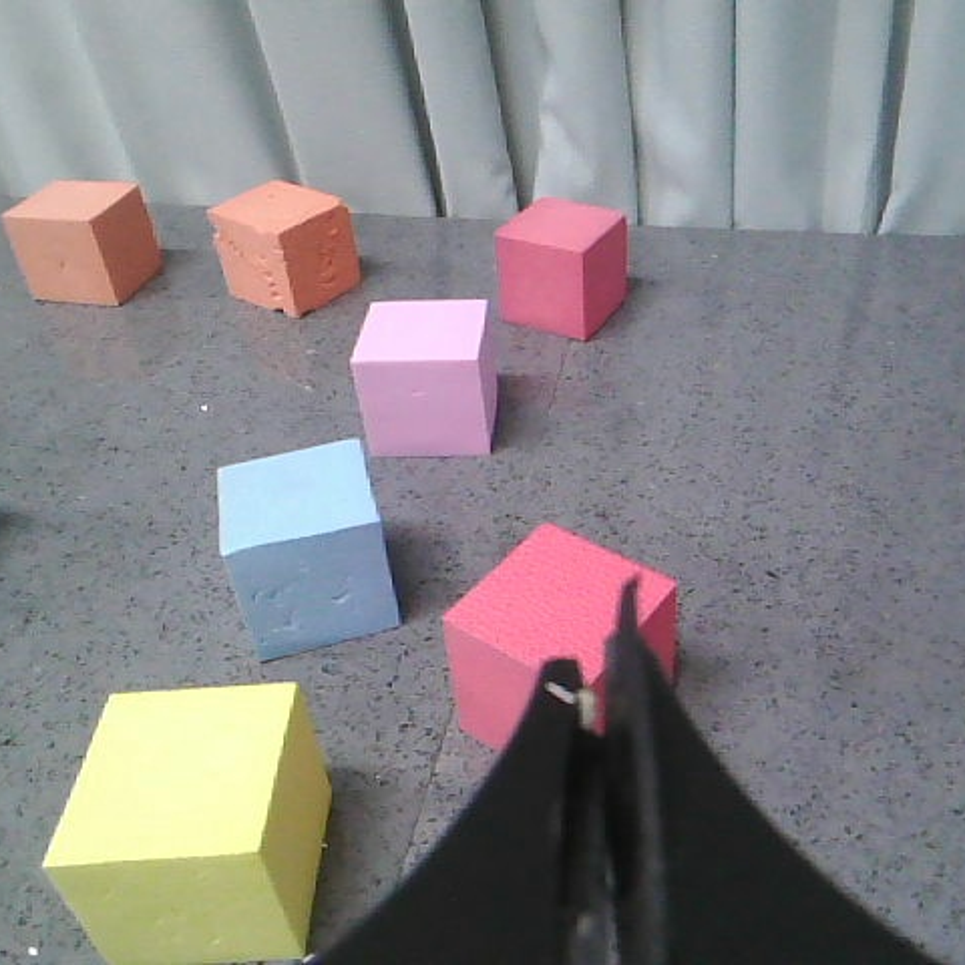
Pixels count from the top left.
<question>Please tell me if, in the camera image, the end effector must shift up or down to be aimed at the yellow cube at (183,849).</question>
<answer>down</answer>
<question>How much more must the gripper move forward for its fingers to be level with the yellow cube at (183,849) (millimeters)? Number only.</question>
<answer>123</answer>
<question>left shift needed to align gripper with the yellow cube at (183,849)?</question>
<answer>Yes</answer>
